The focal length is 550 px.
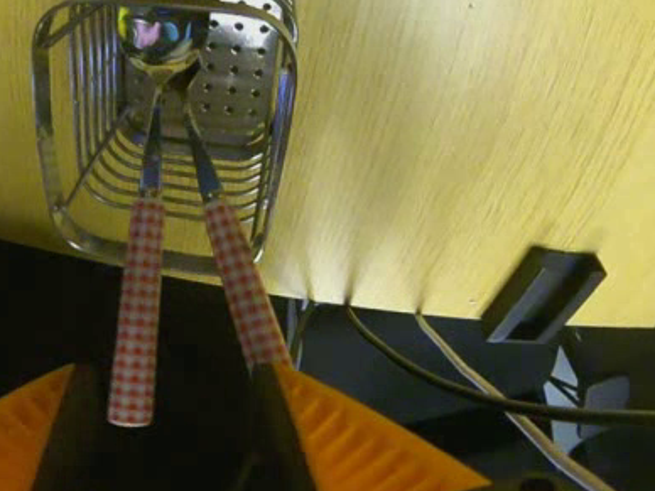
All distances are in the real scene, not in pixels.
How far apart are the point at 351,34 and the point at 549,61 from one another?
95 millimetres

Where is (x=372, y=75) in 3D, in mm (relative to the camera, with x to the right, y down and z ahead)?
(22, -85, 235)

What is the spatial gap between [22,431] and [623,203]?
31.3 cm

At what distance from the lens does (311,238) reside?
0.307 m

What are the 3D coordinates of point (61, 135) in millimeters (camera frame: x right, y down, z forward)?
(-142, -66, 267)

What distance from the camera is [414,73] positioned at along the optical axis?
0.235 metres

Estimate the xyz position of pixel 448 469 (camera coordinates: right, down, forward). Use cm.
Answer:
(2.7, 5.1, 10.1)

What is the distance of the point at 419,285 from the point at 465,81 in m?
0.148

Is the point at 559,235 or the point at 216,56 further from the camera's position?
the point at 559,235

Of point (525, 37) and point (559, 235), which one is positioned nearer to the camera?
point (525, 37)

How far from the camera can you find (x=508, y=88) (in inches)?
9.46

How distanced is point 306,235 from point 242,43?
135 mm

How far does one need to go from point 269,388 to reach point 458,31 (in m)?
0.183

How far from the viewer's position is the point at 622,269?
0.333 meters

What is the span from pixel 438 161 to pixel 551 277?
11.6 centimetres

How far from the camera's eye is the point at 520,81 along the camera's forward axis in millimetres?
238

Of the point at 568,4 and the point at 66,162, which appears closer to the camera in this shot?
the point at 568,4

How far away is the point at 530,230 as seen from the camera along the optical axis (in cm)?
30.4

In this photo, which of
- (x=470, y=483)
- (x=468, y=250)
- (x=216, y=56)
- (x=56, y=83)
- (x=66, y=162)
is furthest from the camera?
(x=468, y=250)

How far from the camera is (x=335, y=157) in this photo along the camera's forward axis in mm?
267

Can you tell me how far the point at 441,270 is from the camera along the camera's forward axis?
327mm

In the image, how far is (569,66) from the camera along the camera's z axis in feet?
0.761

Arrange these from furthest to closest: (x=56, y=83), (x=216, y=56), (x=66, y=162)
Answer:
(x=66, y=162), (x=56, y=83), (x=216, y=56)
